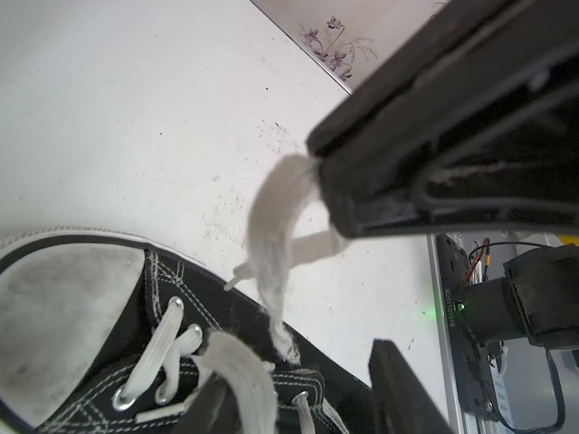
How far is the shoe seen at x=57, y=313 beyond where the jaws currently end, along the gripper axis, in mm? 26 mm from the fingertips.
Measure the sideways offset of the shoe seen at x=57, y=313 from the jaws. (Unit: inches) 3.9 in to the left, more or less.
